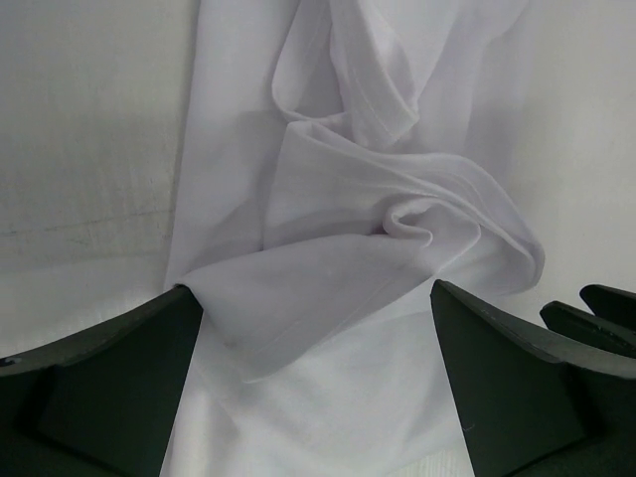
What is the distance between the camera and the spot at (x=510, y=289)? 21 cm.
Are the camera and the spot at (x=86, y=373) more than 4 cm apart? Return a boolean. True
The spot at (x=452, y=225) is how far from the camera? 17 cm.
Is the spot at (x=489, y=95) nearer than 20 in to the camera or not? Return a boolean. True
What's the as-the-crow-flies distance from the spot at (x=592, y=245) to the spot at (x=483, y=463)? 25 cm.
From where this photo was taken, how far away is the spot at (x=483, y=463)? 11 cm.
